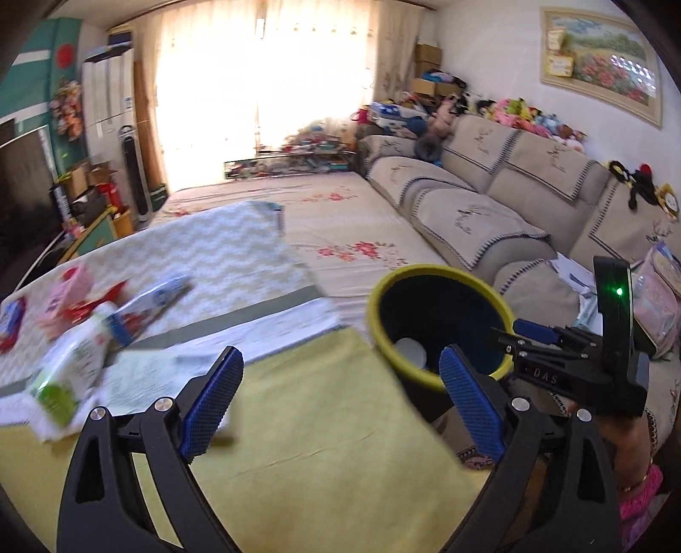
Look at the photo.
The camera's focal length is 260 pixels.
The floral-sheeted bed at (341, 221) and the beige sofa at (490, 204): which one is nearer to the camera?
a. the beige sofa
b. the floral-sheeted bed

a. the beige sofa

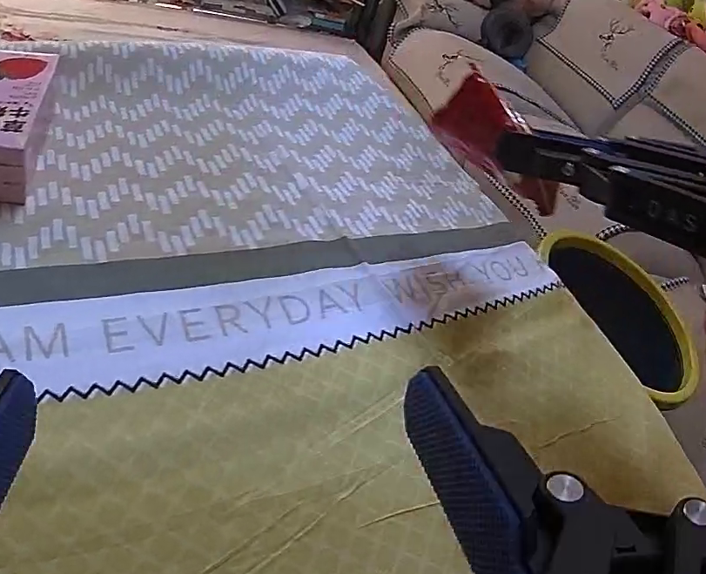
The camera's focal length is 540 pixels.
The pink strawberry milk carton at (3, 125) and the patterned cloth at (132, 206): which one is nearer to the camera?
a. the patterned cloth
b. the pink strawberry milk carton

b. the pink strawberry milk carton

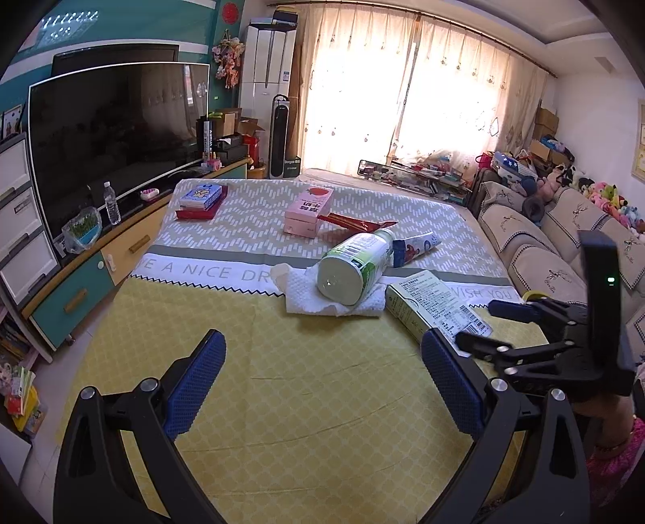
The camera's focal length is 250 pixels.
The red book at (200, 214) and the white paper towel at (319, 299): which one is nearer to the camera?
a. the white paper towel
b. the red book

a. the white paper towel

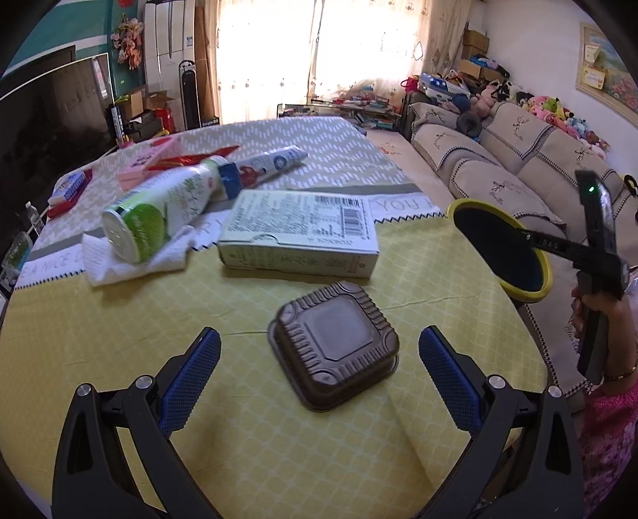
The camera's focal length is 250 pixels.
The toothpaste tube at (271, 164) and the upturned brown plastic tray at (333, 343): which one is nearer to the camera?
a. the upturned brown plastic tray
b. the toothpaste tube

a. the upturned brown plastic tray

